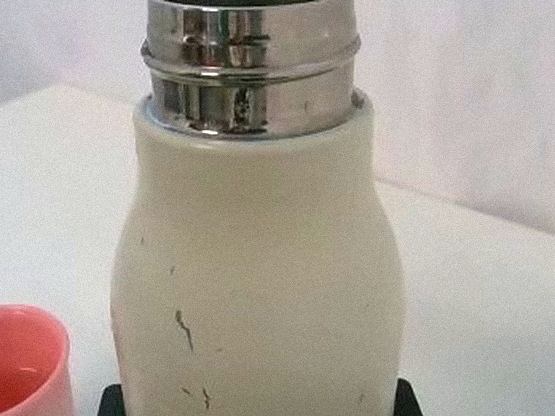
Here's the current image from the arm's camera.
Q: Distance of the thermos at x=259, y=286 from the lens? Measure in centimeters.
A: Roughly 11.5 centimeters from the viewpoint.
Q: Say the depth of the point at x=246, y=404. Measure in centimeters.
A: Roughly 12.3 centimeters.
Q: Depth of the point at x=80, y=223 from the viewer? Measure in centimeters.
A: I'd say 48.6 centimeters.
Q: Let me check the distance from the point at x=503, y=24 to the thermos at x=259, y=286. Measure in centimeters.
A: Just about 35.4 centimeters.
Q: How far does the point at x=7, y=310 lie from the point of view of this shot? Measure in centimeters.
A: 27.6 centimeters.
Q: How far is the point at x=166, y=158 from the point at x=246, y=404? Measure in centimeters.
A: Looks like 5.1 centimeters.
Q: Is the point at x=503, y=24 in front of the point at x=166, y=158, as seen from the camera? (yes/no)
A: no
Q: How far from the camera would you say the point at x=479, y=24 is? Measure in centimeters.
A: About 41.8 centimeters.
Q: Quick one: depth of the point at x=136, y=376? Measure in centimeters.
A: The camera is 13.4 centimeters from the point at x=136, y=376.
